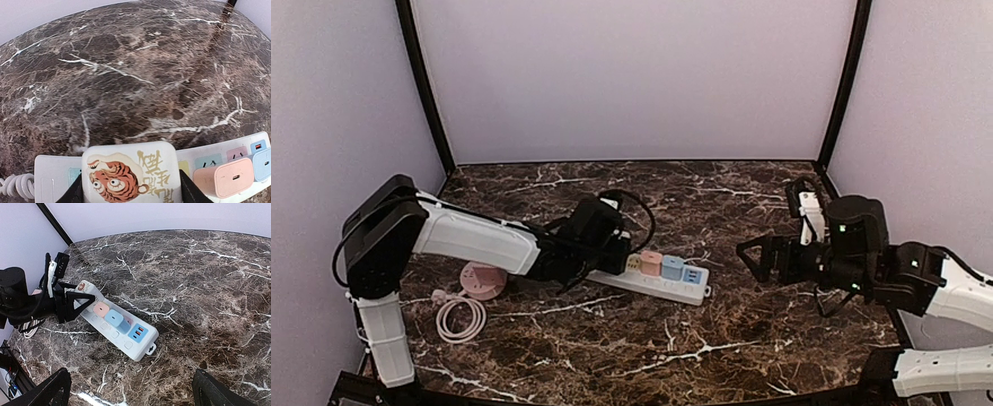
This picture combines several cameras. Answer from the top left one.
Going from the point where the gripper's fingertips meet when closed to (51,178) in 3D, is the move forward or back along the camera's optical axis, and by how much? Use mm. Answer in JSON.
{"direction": "forward", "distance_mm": 23}

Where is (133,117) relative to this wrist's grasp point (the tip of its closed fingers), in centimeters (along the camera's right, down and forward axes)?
(-0.1, -3.5, 9.1)

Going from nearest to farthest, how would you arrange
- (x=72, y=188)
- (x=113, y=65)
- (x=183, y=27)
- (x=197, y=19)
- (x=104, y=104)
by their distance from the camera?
(x=72, y=188), (x=104, y=104), (x=113, y=65), (x=183, y=27), (x=197, y=19)

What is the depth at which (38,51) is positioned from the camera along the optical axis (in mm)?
242

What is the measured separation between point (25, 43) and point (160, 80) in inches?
12.49

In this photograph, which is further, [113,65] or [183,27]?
[183,27]

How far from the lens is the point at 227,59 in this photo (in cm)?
24.1

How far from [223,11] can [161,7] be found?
0.787ft

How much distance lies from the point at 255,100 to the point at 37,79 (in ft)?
1.273

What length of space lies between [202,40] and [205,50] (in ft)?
0.121

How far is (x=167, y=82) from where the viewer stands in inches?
8.23

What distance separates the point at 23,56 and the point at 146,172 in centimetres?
32.2

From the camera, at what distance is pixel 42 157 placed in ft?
0.408

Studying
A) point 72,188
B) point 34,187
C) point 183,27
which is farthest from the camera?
point 183,27

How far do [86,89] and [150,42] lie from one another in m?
0.144

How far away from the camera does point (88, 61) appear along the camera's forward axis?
0.226 metres

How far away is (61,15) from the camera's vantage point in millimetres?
322

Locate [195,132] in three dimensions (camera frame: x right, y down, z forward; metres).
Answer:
(0.082, 0.039, 0.174)

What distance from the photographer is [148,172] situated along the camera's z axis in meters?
0.070

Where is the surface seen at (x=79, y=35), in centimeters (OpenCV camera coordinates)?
(-10.8, -13.6, 26.1)

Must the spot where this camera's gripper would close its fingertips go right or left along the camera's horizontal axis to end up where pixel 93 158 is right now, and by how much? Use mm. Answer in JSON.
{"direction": "left", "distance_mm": 23}

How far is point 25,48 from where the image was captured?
0.250m

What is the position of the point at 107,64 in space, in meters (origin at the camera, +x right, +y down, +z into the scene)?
(-0.040, -0.059, 0.222)

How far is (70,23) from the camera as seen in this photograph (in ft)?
0.931

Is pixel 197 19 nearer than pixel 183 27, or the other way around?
pixel 183 27

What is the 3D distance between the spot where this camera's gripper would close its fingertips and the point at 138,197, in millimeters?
29

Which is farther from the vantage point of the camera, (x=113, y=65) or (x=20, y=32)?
(x=20, y=32)
